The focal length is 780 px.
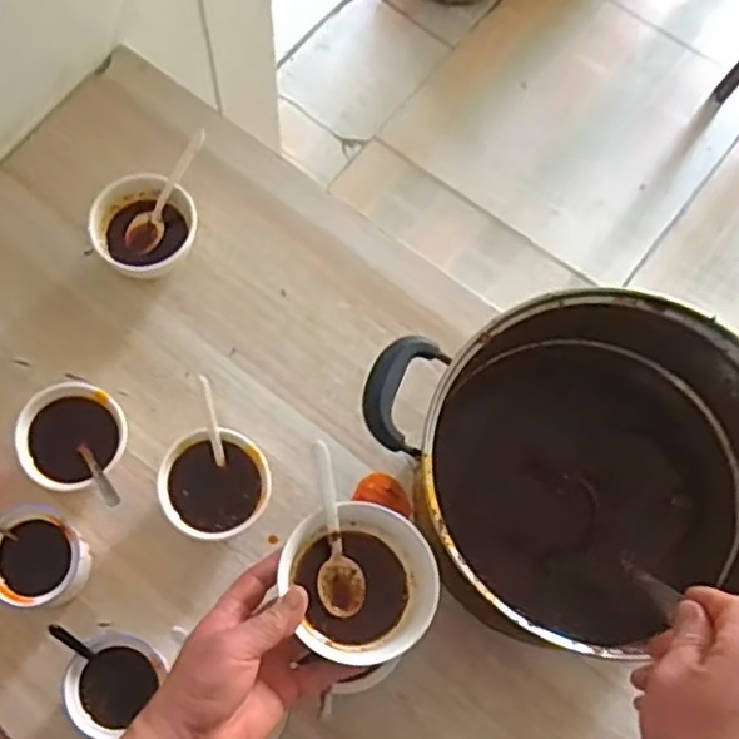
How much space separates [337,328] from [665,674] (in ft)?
1.444

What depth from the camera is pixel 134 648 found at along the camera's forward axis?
608 millimetres

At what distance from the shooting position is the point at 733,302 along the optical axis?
1678mm

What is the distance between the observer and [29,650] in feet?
2.118

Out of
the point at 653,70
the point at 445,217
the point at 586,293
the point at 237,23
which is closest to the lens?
the point at 586,293

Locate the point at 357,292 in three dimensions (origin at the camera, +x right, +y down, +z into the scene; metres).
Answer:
(-0.014, -0.072, 0.793)

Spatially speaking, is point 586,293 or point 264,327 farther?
point 264,327

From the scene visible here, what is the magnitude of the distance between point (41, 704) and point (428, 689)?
13.46 inches

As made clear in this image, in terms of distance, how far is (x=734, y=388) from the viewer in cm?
64.8

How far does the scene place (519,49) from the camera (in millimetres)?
1857

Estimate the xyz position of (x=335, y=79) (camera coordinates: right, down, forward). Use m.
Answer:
(-0.082, -0.605, 1.776)

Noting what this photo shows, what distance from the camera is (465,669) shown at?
2.194 feet

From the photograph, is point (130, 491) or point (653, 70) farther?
point (653, 70)

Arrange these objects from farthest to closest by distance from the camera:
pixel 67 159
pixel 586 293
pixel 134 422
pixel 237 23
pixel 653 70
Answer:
pixel 653 70, pixel 237 23, pixel 67 159, pixel 134 422, pixel 586 293

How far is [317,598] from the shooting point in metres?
0.554

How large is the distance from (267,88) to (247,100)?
48mm

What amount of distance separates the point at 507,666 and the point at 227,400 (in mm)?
351

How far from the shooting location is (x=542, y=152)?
1760mm

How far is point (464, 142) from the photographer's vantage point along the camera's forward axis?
1.761m

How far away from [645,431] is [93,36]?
670mm

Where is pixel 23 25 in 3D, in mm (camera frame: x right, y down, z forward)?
(-320, -313, 739)

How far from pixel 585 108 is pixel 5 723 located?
1638 mm

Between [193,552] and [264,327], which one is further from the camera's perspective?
[264,327]
